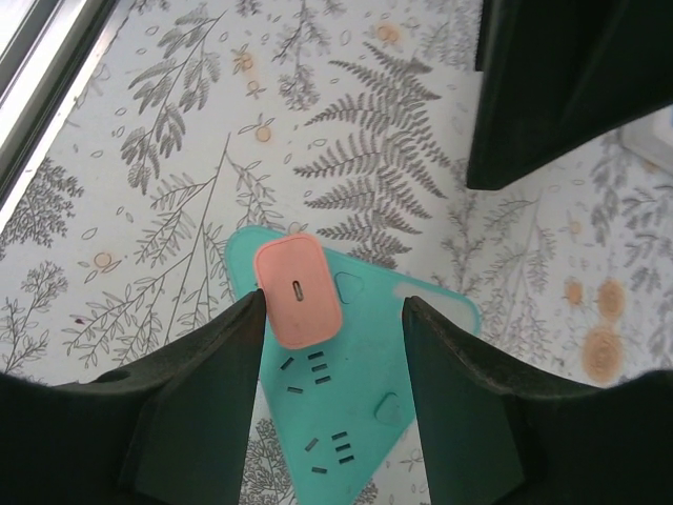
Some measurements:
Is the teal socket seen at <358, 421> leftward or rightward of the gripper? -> right
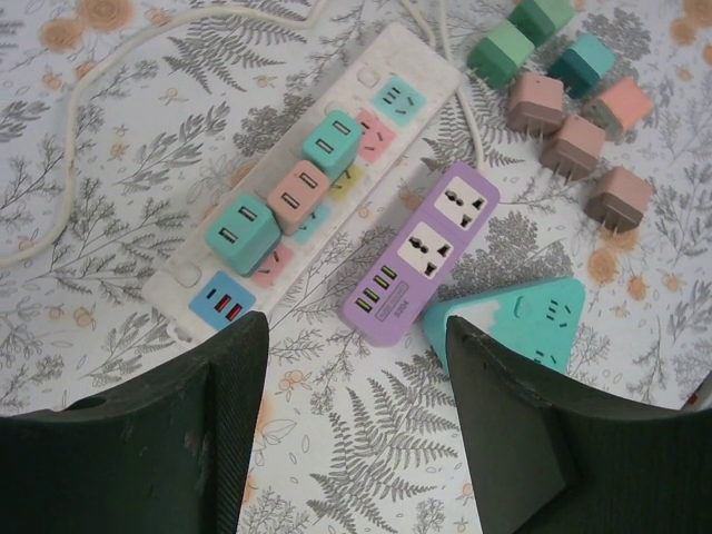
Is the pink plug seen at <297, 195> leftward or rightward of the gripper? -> left
